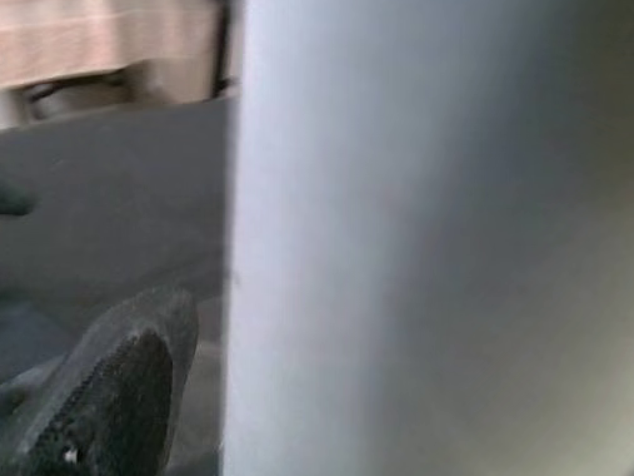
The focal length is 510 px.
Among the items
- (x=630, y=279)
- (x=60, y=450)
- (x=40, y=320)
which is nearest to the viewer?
(x=630, y=279)

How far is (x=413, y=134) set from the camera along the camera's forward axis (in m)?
0.038

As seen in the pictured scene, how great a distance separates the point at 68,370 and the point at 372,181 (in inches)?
2.07

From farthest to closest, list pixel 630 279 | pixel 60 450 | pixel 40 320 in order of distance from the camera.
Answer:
pixel 40 320, pixel 60 450, pixel 630 279

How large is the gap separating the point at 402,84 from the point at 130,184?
0.292 m

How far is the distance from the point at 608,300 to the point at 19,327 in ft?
0.753

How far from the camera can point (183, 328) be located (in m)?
0.096

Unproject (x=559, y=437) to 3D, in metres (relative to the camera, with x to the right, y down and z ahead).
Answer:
(0.018, 0.015, 0.039)

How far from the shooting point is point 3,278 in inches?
8.98

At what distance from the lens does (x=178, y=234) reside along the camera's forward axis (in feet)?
0.917

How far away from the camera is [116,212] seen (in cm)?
28.3

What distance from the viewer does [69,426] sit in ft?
0.199

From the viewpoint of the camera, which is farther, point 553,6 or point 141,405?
point 141,405

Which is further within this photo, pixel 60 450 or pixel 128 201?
pixel 128 201

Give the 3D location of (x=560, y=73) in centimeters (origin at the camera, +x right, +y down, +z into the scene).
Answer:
(2.2, -1.5, 4.7)

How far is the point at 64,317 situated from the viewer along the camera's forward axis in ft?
0.727

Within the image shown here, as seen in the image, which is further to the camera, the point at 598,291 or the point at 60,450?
the point at 60,450

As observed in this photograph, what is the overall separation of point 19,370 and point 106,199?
0.121 m

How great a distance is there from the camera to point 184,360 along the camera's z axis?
0.092 m

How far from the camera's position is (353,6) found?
2.15 inches

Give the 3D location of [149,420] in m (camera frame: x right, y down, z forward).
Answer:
(-0.026, 0.028, 0.076)

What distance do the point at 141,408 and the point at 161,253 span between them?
20.0 centimetres
